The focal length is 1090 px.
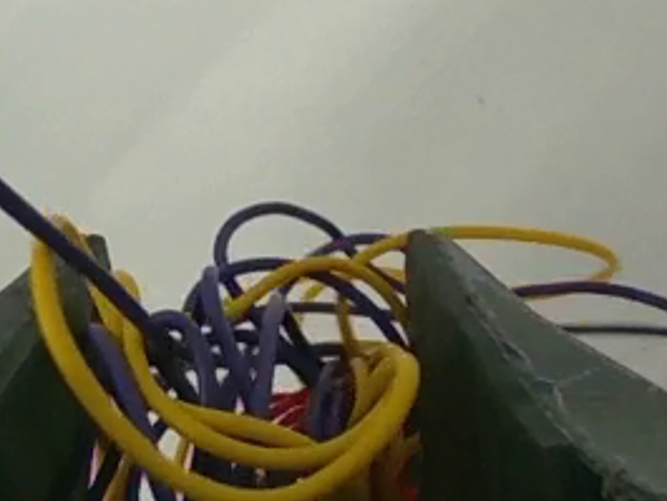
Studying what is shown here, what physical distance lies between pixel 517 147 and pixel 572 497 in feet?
0.637

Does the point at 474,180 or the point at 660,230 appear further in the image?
the point at 474,180

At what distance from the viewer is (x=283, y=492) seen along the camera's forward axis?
11.8 cm

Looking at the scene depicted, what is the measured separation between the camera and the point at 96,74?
350 millimetres

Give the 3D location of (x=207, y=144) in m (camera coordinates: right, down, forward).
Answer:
(-0.037, -0.031, 0.313)

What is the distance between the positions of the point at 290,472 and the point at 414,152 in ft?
0.523

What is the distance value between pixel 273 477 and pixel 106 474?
0.021 metres

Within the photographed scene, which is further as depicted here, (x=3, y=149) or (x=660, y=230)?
(x=3, y=149)

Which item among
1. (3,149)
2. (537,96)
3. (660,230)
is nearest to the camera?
(660,230)

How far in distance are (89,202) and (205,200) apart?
0.155 feet

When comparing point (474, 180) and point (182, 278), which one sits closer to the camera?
point (474, 180)

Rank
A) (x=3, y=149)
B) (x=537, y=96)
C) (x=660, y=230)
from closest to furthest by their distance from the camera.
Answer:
1. (x=660, y=230)
2. (x=537, y=96)
3. (x=3, y=149)

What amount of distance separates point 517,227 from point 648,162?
0.032 meters

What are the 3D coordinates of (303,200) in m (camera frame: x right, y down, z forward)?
(-0.008, -0.014, 0.288)

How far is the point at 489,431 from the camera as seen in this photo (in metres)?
0.096

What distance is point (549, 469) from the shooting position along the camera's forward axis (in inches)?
3.00

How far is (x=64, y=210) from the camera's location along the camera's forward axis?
13.31 inches

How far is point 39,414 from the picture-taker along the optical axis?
3.97 inches

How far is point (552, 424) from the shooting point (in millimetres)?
84

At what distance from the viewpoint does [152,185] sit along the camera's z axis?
0.320 meters

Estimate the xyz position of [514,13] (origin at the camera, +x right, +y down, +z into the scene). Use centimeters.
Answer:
(4.5, -5.9, 27.0)

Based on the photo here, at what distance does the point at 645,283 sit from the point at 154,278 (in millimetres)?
138

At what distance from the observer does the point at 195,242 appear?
0.997 ft
